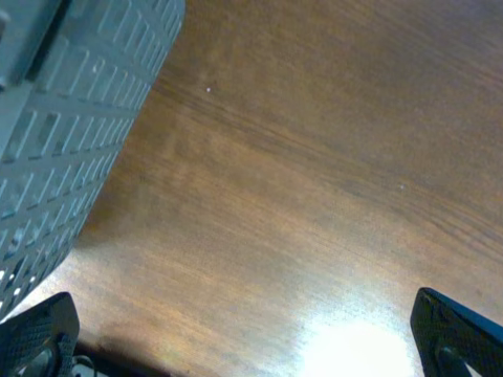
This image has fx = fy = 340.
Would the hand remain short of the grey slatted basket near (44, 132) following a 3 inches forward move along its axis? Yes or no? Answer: yes
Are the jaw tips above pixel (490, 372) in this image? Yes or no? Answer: Yes.
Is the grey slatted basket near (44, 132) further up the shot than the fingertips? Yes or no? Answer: Yes.
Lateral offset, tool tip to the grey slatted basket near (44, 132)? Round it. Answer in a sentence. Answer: I need to move sideways to line up with the grey slatted basket near (44, 132), and the move is 4 inches to the left.
